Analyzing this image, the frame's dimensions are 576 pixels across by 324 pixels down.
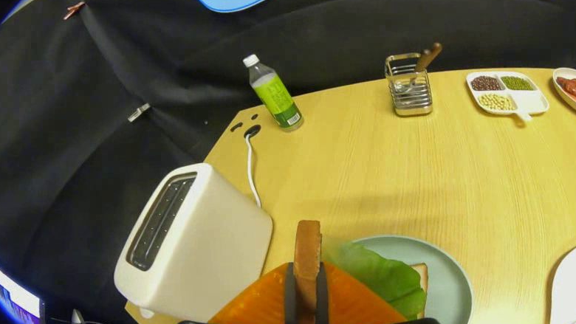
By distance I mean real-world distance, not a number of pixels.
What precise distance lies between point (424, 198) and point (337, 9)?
52.0cm

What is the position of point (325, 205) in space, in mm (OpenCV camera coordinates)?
(55, 75, 353)

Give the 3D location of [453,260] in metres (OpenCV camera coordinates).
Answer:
(0.167, 0.115, 0.186)

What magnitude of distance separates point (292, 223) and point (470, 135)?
0.334 m

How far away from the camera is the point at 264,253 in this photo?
12.17 inches

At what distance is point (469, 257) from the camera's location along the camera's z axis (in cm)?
19.2

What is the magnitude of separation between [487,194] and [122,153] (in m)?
1.035

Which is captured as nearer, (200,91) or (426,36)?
(426,36)

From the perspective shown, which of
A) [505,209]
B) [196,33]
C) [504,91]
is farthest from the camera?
[196,33]

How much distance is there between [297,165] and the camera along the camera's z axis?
455 mm

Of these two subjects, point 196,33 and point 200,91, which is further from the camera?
point 200,91

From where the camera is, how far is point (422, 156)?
1.084 feet

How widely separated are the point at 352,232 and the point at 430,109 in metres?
0.298

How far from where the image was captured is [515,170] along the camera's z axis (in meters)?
0.224

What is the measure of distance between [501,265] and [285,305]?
24.7 centimetres

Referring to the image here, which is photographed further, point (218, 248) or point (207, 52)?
point (207, 52)

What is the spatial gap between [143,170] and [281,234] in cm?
74.3

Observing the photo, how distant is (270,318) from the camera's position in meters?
0.080

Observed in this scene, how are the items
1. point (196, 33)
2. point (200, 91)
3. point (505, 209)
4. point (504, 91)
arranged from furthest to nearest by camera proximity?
point (200, 91) → point (196, 33) → point (504, 91) → point (505, 209)

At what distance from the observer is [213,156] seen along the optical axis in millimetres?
648

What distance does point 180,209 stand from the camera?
0.732 feet

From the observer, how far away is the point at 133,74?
2.513 feet

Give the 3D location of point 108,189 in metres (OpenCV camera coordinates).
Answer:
(-0.655, 0.103, 0.693)
